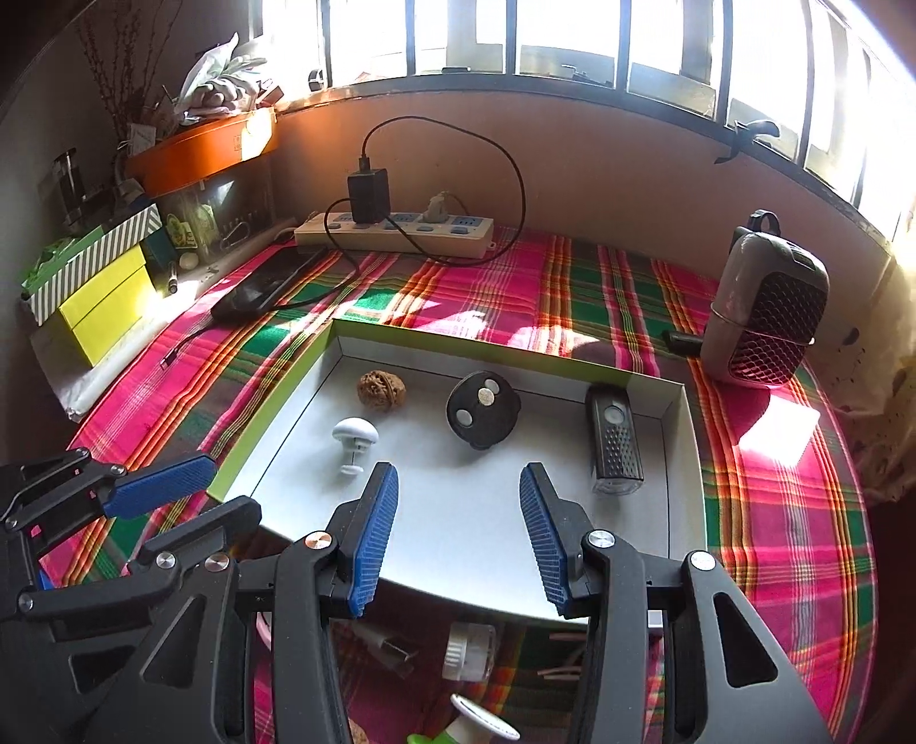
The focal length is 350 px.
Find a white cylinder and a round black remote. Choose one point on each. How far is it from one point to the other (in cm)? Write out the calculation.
White cylinder: pixel (468, 651), depth ≈ 10.5 cm
Round black remote: pixel (482, 410), depth ≈ 19.6 cm
Gap in the image plane ≈ 8.7 cm
Depth gap = 19.6 - 10.5 = 9.1 cm
Total distance = √(gap in the image plane² + depth gap²) = √(8.7² + 9.1²) = 12.6 cm
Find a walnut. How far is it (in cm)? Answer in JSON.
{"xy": [381, 388], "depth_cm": 20.2}
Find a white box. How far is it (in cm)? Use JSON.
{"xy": [682, 435], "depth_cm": 17.6}
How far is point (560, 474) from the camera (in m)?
0.19
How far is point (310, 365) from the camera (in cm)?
21.6
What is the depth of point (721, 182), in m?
0.30
